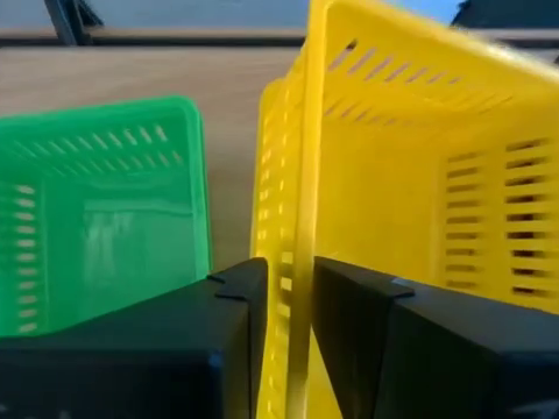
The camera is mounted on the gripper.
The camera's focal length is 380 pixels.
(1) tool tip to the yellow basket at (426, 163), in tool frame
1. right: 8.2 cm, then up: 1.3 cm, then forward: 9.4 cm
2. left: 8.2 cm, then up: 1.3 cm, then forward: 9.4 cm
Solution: 1.
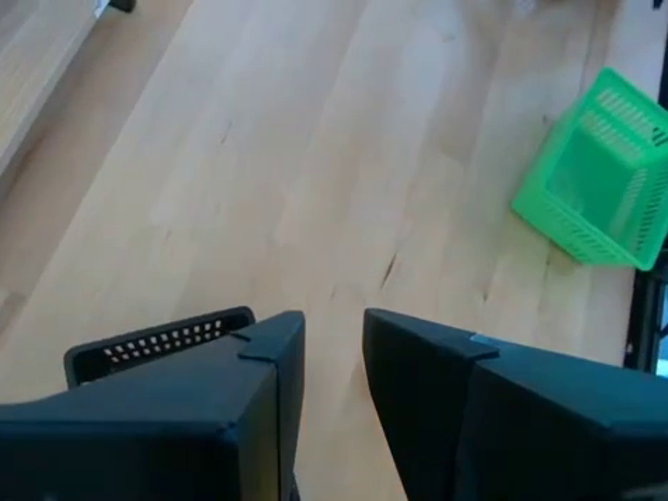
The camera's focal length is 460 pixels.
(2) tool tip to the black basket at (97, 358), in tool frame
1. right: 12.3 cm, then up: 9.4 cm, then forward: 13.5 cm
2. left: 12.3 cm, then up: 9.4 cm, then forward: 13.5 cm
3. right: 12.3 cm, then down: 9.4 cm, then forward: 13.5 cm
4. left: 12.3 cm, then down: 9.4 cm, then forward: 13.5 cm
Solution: 4.
